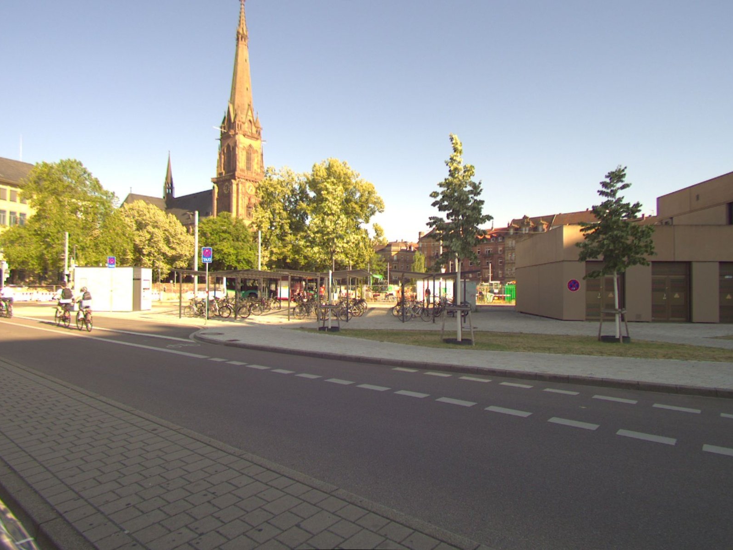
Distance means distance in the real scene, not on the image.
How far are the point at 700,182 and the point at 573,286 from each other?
11.4 metres

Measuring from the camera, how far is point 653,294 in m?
22.5

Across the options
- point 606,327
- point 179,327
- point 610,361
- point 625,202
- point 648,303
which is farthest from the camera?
point 648,303

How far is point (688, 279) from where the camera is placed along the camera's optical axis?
73.3 ft

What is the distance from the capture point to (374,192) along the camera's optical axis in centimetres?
6532

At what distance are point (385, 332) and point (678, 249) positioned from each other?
14.7 meters

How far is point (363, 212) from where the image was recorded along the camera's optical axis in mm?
67903

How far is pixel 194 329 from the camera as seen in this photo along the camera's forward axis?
55.7 feet

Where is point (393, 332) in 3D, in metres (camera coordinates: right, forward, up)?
(1.11, 18.95, -2.33)

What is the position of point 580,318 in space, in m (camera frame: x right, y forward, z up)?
(10.27, 22.37, -2.04)

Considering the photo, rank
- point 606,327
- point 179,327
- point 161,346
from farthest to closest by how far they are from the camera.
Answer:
point 606,327 > point 179,327 > point 161,346

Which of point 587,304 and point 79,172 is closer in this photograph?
point 587,304

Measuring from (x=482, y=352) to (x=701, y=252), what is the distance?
17180 millimetres

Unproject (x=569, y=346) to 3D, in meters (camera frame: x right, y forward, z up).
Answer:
(6.16, 14.13, -2.10)

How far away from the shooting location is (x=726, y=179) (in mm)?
24572

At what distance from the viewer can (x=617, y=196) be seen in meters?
15.7

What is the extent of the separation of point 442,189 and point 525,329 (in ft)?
29.9

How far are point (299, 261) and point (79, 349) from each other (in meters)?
54.4

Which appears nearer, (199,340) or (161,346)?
(161,346)

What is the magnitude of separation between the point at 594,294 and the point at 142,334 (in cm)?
2001

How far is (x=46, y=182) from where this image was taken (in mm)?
66658

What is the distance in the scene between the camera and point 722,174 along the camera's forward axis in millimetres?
24855

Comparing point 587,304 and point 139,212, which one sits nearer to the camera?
point 587,304
